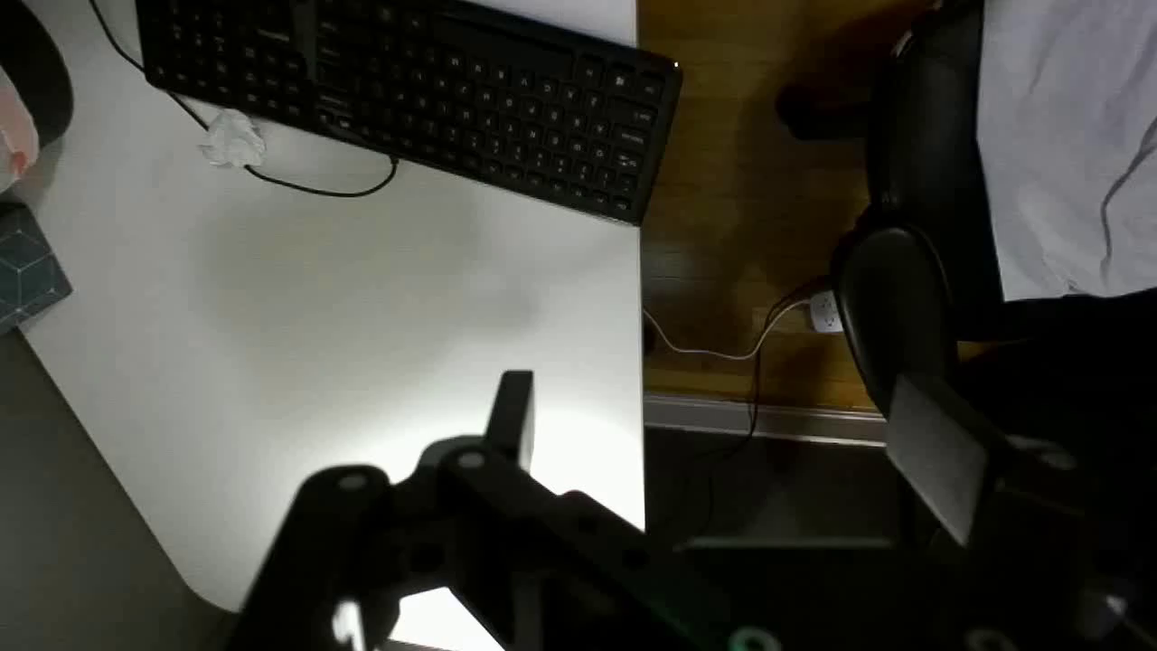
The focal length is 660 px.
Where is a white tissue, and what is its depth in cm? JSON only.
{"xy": [235, 146], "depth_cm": 58.4}
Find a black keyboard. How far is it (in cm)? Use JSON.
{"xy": [444, 82], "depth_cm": 53.1}
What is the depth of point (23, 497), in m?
0.883
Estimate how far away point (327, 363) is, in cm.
77.5
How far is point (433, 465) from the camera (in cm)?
11.7
